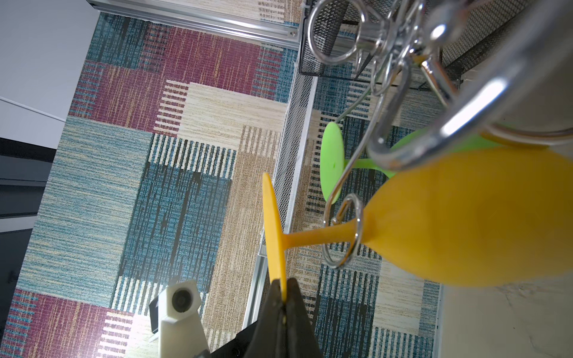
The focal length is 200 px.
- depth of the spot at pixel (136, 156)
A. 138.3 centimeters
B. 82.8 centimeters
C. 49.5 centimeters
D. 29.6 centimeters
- C
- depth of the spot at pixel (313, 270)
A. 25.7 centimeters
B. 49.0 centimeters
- B
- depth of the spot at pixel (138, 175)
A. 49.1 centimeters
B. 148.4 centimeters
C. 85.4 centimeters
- A
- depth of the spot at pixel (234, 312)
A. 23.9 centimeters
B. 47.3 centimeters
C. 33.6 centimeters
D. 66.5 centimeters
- B
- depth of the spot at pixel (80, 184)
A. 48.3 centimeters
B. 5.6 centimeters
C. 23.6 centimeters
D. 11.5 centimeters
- A
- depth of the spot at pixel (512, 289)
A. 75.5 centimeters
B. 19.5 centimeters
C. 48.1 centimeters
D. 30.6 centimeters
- D
